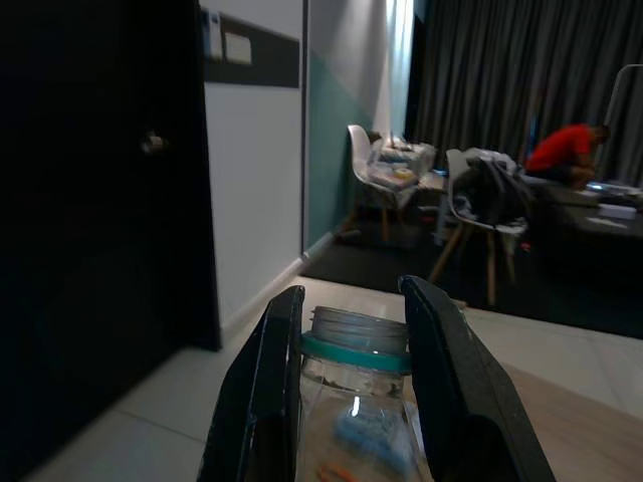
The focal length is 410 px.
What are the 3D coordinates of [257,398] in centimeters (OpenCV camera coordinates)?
(-1.1, 2.7, 6.9)

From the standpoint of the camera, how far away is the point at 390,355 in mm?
94

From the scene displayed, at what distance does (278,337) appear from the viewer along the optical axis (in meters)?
0.085

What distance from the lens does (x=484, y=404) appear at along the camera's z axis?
66 millimetres

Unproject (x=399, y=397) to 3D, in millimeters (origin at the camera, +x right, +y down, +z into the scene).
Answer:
(17, 35, 91)

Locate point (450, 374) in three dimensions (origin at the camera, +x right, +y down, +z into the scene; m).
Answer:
(0.022, 0.024, 0.072)

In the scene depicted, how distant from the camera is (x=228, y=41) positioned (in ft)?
4.479

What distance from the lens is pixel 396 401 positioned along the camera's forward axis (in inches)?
3.66

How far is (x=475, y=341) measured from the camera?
82 mm

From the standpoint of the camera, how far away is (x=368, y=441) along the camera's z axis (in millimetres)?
91

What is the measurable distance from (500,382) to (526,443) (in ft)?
0.035

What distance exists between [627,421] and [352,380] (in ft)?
1.541

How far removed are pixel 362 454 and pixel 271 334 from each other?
1.38 inches

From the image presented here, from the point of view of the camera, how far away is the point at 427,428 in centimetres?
7.9

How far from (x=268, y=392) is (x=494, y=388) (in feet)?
0.128

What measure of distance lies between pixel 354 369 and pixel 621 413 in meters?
0.475

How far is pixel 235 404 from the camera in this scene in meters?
0.070
